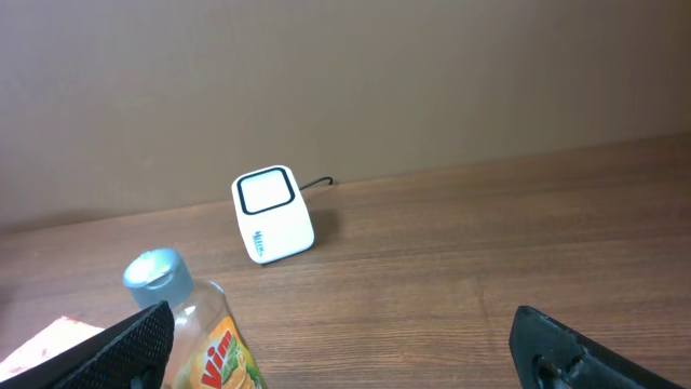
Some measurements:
**Question:** The white barcode scanner's position minus the fingertip position, in camera axes x right, y down, z forward, units of metres: what is it?
**Answer:** (-0.083, 0.013, 0.354)

**Question:** Give the bottle's location relative to the fingertip point as (x, y, z) in metres; axes follow the camera with x right, y down, z forward.
**Answer:** (-0.078, 0.065, 0.111)

